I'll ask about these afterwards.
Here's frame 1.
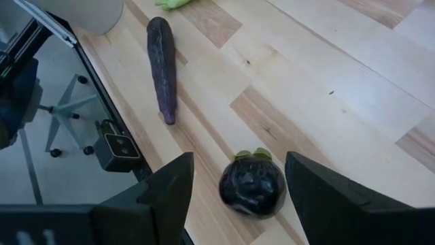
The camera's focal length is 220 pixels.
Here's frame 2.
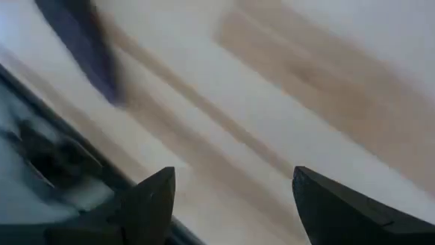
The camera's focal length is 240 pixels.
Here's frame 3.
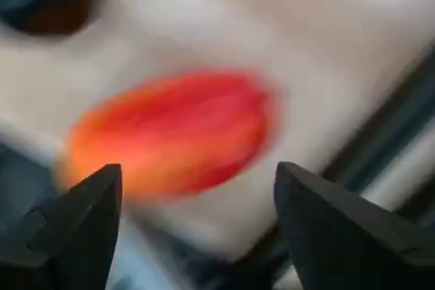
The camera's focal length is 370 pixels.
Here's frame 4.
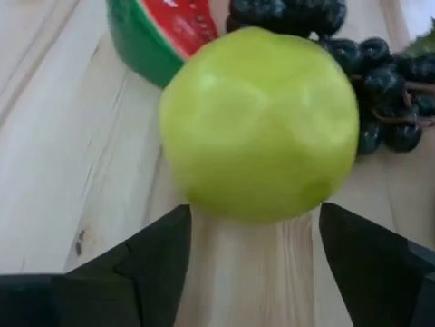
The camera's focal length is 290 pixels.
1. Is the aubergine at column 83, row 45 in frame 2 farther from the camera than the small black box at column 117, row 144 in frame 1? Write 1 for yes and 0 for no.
0
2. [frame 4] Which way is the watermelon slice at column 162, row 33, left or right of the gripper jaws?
left
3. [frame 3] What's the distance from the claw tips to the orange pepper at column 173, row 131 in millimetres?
58
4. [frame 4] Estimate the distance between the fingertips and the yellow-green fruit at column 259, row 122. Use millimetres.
40
